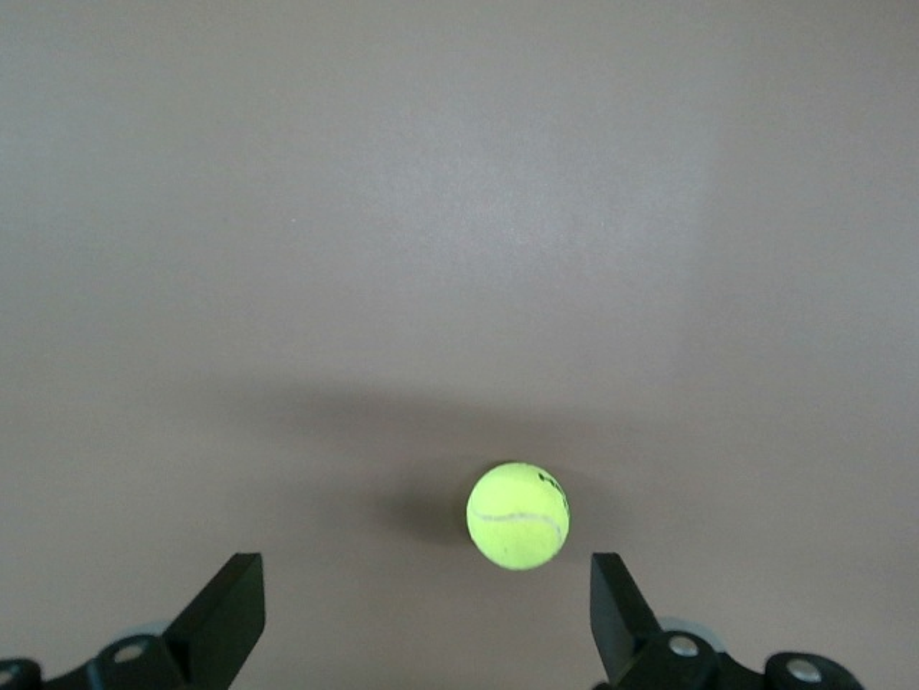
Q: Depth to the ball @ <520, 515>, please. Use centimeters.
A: 34.0 centimeters.
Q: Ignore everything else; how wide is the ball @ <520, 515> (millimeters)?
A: 67 millimeters.
